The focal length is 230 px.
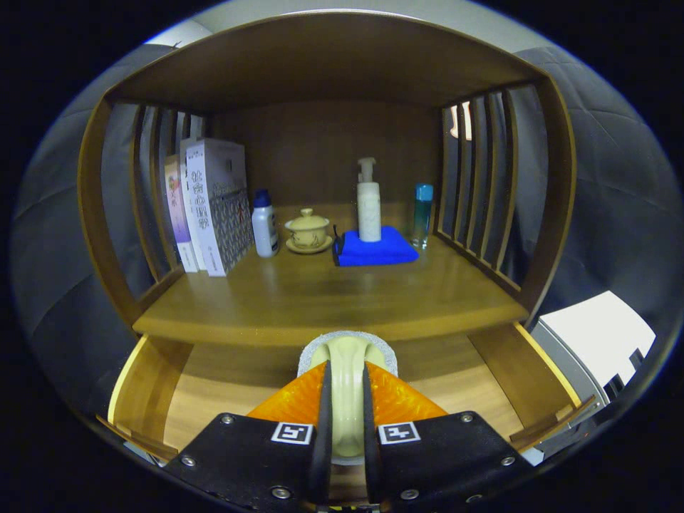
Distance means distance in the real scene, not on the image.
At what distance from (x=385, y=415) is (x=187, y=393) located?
13.60 inches

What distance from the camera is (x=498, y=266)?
312mm

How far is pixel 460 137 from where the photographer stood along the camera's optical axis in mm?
355

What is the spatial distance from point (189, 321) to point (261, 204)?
0.826 ft

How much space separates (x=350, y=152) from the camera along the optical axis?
1.528 ft

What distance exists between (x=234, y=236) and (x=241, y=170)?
0.531 ft

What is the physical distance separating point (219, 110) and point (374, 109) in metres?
0.353

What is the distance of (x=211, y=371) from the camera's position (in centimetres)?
28.7

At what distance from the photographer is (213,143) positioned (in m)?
0.292

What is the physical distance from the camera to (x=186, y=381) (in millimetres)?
256

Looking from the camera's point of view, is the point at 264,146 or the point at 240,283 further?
the point at 264,146

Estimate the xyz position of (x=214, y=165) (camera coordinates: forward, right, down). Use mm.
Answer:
(309, -206, -170)

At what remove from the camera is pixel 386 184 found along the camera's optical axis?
0.504 meters

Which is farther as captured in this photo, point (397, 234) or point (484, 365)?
point (397, 234)

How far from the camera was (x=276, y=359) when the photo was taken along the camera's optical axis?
32.5 cm

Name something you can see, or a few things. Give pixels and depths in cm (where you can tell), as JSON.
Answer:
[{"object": "white appliance", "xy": [596, 338]}, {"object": "blue cloth", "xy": [375, 249], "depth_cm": 40.6}, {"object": "pump bottle", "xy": [370, 203], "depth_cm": 43.7}, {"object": "countertop stand boxes", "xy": [212, 203], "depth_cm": 31.7}, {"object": "blue cap", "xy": [263, 199], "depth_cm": 38.8}, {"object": "saucer", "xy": [311, 250], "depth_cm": 42.7}]

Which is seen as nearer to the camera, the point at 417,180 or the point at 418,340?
the point at 418,340

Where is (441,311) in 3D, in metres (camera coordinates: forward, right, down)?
(0.258, 0.121, 0.076)
